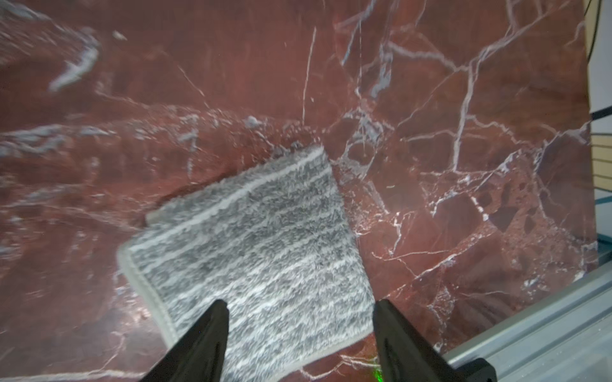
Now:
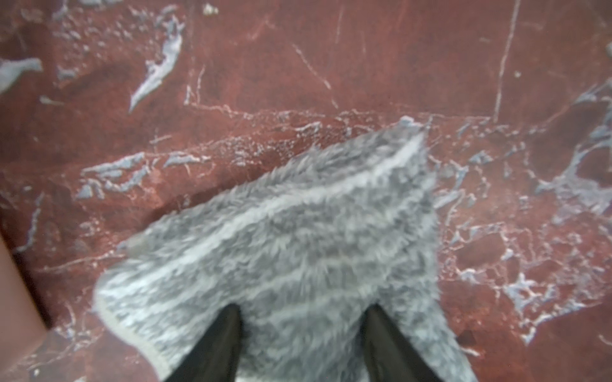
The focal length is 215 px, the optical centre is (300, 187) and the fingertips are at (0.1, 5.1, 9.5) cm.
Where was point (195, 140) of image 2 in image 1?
[104, 119]
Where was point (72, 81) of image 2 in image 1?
[1, 68]
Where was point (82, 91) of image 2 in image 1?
[8, 75]
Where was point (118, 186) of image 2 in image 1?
[34, 148]
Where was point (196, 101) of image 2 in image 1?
[106, 93]
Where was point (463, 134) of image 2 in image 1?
[286, 130]
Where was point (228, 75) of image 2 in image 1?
[131, 79]
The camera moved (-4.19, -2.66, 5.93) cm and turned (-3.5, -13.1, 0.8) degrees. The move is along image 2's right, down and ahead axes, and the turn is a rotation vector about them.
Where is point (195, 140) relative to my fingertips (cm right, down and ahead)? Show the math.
Match in image 1: (104, 119)
Lens distortion: small, but non-square pixels can throw off triangulation
Estimated depth: about 8.8 cm
Right of the camera = (x - centre x) * depth / focal length = (195 - 300) * 8.8 / 215 = -4.3 cm
Down from the camera = (y - centre y) * depth / focal length = (140 - 187) * 8.8 / 215 = -1.9 cm
From the fingertips = (right, down, depth) - fingertips = (-4.3, -1.9, 8.8) - (0.1, 5.1, 9.5) = (-4.4, -7.0, -0.7) cm
Between the fingers? no
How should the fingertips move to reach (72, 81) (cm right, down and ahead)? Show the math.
Match in image 1: (1, 68)
Lens distortion: small
Corrected for the turn = (1, 68) rotated by (3.5, 13.1, -0.8) degrees = (105, 83)
Shift in x = 105 - 72 = 33 px
Pixels from centre = 105 - 300 = -195 px
Depth = (focal length * move right - pixels from centre * move ahead) / shift = (215 * (-4.19) - (-195) * 5.93) / 33 = (-900.85 - (-1156.35)) / 33 = 255.5 / 33 = 7.7 cm
Right of the camera: about -8.2 cm
Down from the camera: about -3.5 cm
From the fingertips = (right, down, depth) - fingertips = (-8.2, -3.5, 7.7) - (0.1, 5.1, 9.5) = (-8.3, -8.6, -1.8) cm
Between the fingers? no
